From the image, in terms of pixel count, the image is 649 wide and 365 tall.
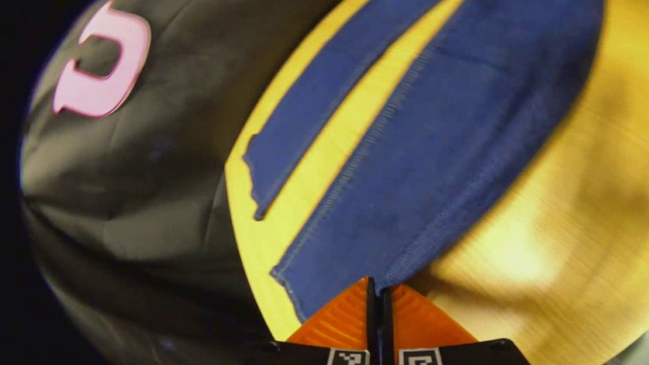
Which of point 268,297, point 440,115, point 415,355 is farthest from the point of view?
point 268,297

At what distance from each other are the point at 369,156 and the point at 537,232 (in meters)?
0.163

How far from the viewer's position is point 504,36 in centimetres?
13.7

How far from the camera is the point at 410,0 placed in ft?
0.883

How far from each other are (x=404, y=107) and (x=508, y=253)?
0.166 metres

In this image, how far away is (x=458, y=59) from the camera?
0.566ft

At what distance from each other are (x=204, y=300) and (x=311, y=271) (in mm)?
596

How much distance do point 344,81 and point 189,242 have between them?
0.717 metres

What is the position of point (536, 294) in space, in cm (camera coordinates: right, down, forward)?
(11.7, 7.7, 9.0)

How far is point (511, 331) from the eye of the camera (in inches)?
3.65

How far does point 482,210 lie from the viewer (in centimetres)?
13.2

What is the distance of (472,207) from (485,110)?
0.082m

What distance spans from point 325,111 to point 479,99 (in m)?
0.218

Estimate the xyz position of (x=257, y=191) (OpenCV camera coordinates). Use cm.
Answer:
(-12.0, 1.7, 42.6)

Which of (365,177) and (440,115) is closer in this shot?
(440,115)

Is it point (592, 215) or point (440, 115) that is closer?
point (592, 215)

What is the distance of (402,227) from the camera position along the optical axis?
17.8 centimetres

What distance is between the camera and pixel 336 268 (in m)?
0.224

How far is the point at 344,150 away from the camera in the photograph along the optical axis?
10.83 inches

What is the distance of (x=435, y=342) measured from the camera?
0.223 ft

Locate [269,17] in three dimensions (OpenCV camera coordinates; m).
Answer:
(-0.163, -0.437, 0.460)

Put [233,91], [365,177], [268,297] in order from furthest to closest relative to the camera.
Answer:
[233,91]
[268,297]
[365,177]

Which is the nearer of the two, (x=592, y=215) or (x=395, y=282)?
(x=592, y=215)
